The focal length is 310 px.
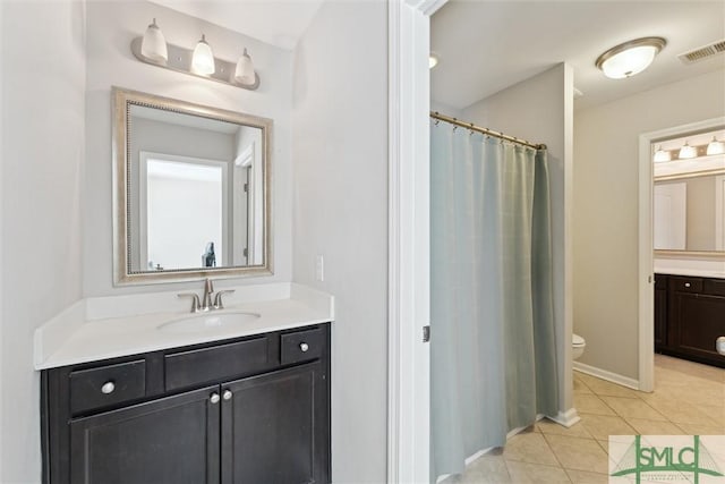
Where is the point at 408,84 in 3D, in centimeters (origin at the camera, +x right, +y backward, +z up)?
(16, -104, 53)

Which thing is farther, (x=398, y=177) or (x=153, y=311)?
(x=153, y=311)

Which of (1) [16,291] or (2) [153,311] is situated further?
(2) [153,311]

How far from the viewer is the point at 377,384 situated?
3.75ft

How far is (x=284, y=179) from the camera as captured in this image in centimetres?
194

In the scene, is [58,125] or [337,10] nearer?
[58,125]

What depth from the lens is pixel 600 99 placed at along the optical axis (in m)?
2.71

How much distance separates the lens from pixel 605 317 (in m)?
2.71

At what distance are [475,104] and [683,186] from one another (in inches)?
109

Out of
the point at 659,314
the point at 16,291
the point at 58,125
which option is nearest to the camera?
the point at 16,291

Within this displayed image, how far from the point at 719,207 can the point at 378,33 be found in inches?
169

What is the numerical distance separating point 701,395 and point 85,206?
168 inches

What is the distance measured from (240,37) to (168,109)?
0.63 m

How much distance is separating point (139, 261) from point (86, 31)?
3.55 ft

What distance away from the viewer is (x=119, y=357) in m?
1.07

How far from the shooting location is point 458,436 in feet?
5.06

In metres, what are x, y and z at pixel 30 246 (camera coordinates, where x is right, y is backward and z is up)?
(-0.96, -0.88, -0.01)

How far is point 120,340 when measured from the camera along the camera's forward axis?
45.2 inches

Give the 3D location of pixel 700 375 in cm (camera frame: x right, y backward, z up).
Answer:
(301, -272, -119)

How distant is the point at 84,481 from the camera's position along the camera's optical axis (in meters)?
1.01

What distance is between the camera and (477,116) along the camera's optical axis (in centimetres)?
281

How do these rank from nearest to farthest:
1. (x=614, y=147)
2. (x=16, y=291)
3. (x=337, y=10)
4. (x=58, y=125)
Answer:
(x=16, y=291)
(x=58, y=125)
(x=337, y=10)
(x=614, y=147)

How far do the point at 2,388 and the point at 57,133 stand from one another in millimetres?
836
